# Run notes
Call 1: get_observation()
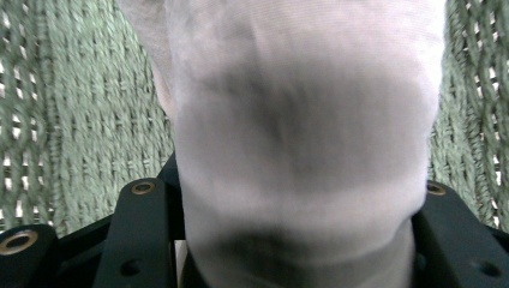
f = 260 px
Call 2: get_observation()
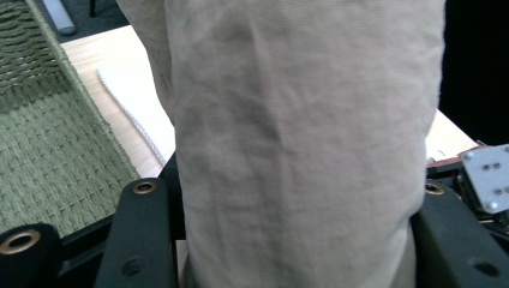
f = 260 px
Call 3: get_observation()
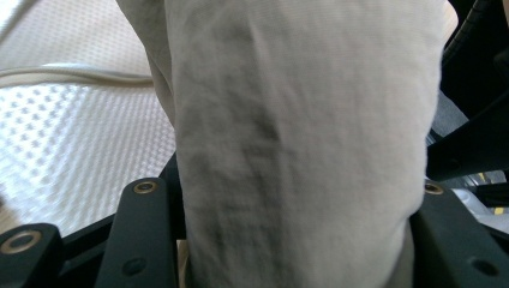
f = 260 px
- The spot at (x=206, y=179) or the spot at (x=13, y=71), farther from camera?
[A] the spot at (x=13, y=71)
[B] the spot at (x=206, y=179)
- A
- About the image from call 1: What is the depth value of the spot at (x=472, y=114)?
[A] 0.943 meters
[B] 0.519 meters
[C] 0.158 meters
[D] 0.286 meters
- C
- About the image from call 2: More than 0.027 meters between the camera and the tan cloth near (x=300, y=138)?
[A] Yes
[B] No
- A
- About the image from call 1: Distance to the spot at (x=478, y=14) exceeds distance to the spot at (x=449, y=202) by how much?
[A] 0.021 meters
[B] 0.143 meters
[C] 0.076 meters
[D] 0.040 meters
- C
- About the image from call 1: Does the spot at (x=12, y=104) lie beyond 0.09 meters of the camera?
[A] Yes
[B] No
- A
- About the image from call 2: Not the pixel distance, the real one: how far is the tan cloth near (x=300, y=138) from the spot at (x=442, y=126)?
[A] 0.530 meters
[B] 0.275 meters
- A
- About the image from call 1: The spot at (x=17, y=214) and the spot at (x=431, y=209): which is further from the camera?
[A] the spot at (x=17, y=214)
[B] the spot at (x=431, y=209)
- A
